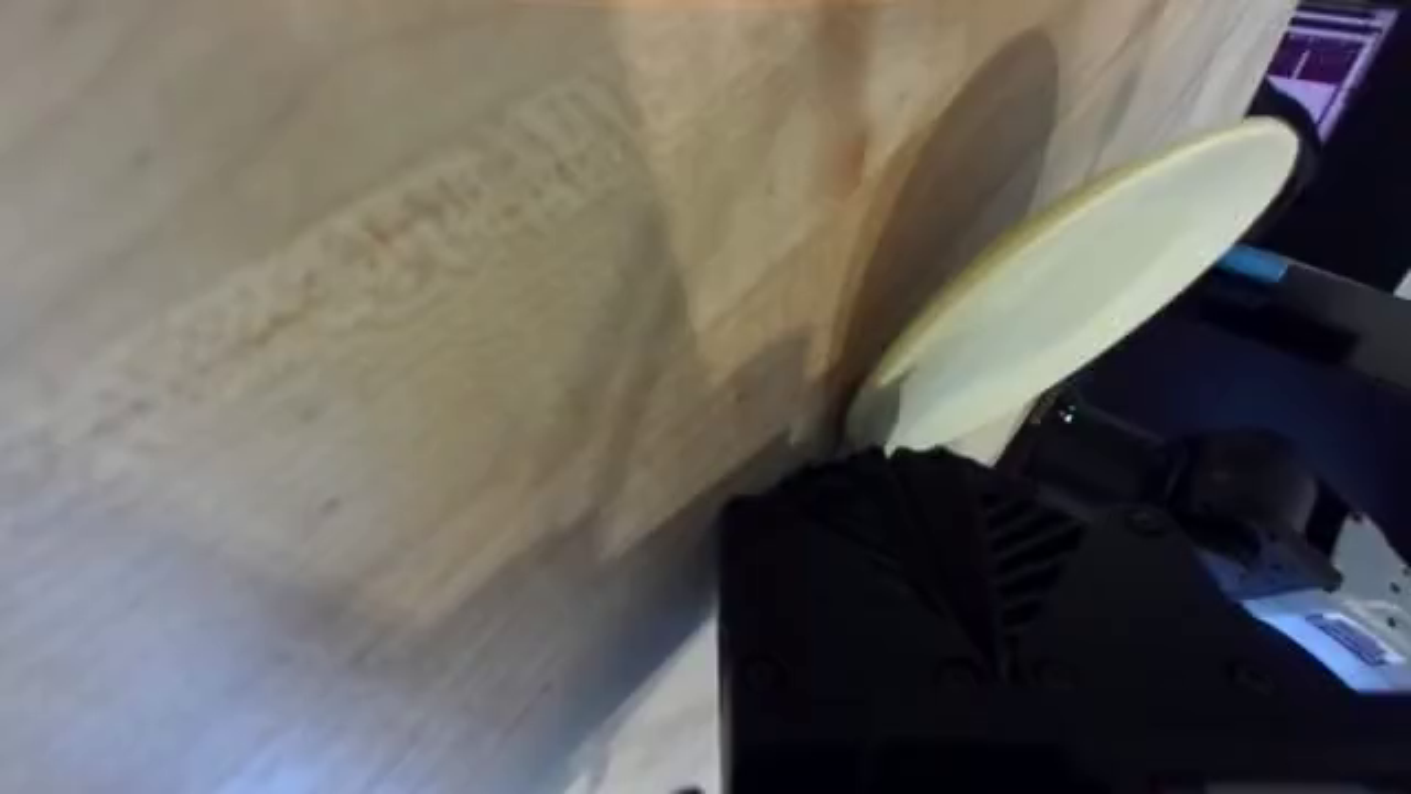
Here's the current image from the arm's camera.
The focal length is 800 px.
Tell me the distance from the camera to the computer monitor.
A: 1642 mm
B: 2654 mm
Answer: A
